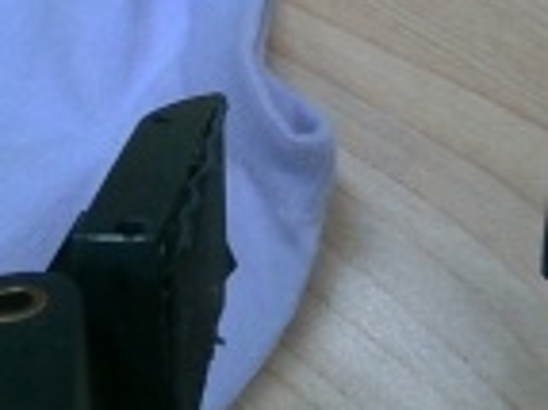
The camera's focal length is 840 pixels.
[request] How far from the camera would you say the spot at (124, 178) is?
[A] 52 millimeters [B] 129 millimeters [C] 203 millimeters [D] 82 millimeters
[reply] D
[request] More than 80 millimeters between the camera and the spot at (293, 350)?
[A] No [B] Yes
[reply] B
[request] What's the range from the camera to the spot at (139, 21)?
[A] 84 millimeters [B] 164 millimeters
[reply] B
